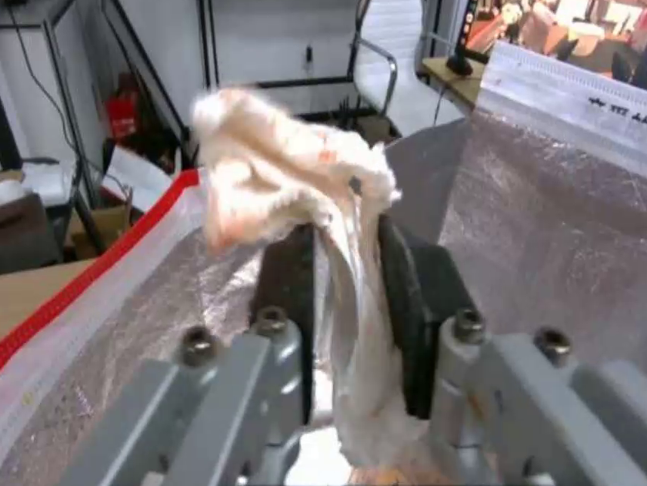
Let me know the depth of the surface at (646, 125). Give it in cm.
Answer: Roughly 22.0 centimeters.
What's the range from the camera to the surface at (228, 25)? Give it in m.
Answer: I'd say 2.524 meters.
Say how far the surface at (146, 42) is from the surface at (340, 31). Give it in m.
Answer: About 1.359 meters apart.
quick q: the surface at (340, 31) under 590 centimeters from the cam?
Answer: yes
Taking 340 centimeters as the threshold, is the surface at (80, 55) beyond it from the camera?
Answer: no
